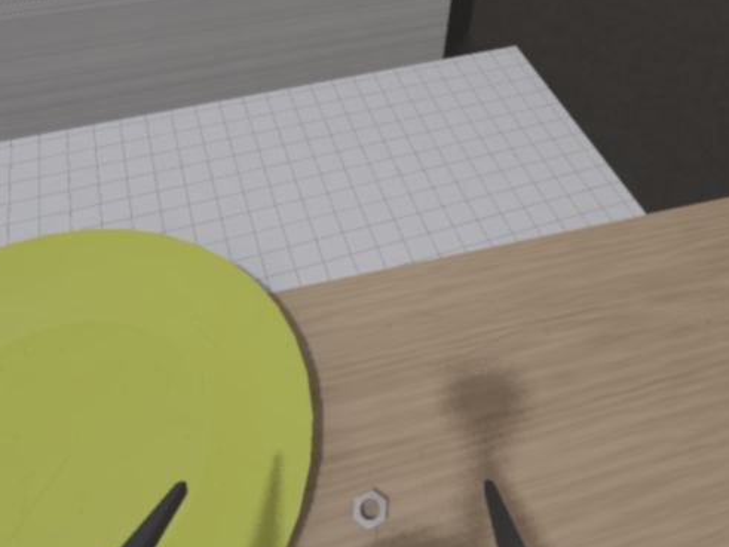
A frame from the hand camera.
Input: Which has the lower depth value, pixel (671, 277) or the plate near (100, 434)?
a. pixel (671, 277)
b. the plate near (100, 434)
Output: b
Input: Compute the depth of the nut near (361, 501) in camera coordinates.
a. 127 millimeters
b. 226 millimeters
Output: b
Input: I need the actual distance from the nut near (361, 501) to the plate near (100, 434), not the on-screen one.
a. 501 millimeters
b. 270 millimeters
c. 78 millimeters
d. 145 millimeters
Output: d
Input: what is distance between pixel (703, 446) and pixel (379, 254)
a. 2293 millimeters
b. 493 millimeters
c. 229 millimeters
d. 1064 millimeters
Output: c
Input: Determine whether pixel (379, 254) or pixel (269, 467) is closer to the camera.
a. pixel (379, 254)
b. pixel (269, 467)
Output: b
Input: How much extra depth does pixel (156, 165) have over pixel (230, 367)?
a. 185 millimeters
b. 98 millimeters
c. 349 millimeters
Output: b
